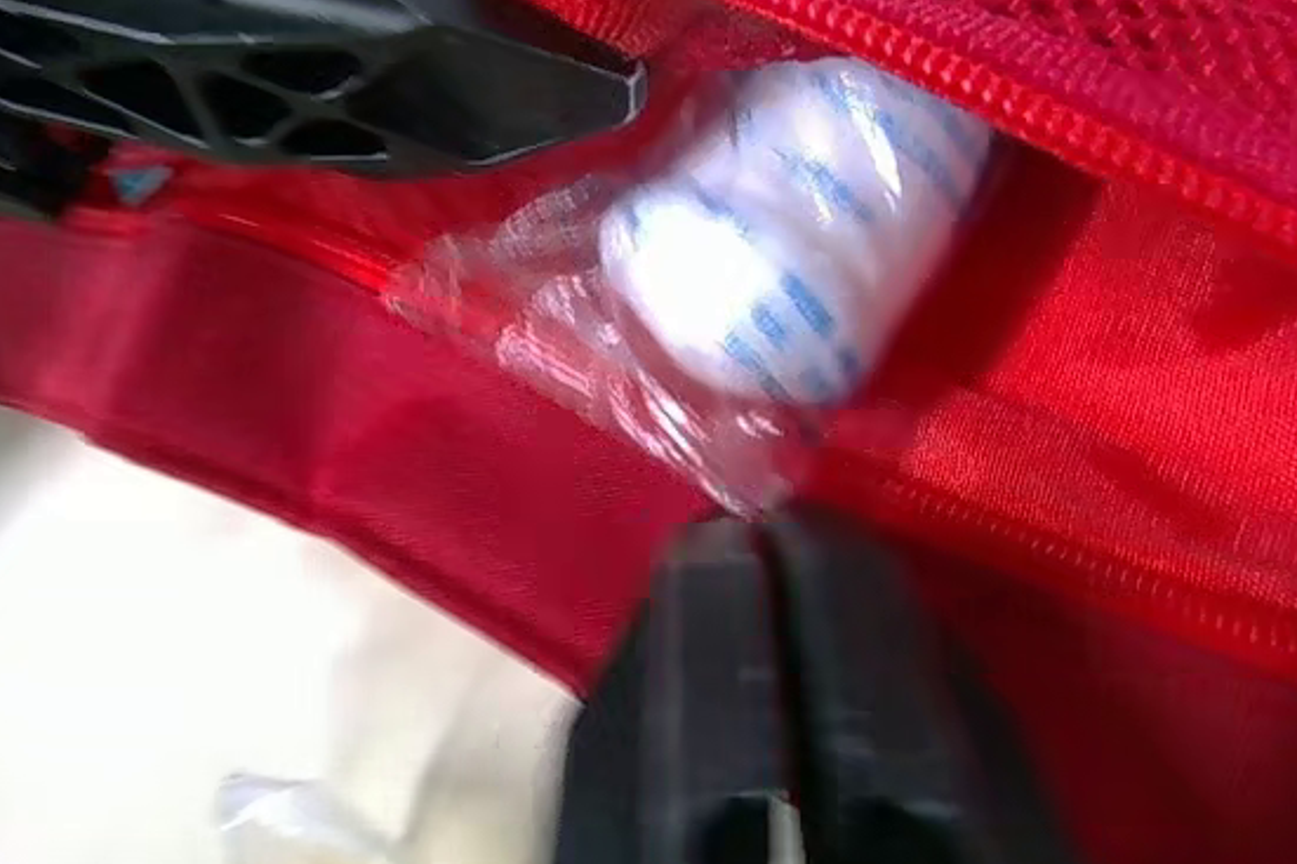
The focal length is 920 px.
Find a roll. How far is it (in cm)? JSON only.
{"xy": [780, 213], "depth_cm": 9.2}
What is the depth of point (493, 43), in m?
0.089
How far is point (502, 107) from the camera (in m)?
0.099
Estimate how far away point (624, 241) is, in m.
0.099
